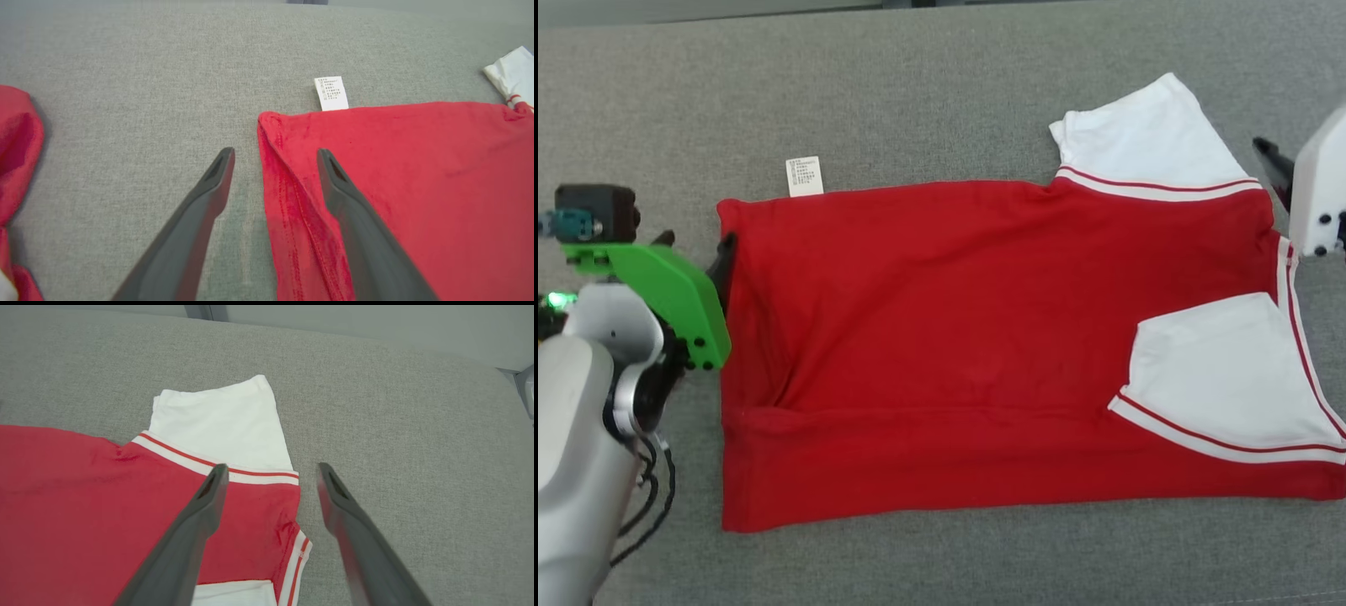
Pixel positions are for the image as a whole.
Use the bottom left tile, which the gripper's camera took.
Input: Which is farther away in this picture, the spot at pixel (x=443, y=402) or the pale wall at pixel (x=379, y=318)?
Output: pale wall at pixel (x=379, y=318)
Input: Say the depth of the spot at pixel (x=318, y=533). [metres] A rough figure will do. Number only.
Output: 0.20
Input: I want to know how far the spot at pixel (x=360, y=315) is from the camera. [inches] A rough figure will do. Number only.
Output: 21
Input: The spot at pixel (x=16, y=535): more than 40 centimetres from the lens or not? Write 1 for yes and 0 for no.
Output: 0
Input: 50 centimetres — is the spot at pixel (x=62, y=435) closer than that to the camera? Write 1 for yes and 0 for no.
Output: 1
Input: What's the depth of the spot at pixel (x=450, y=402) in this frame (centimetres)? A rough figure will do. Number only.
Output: 27
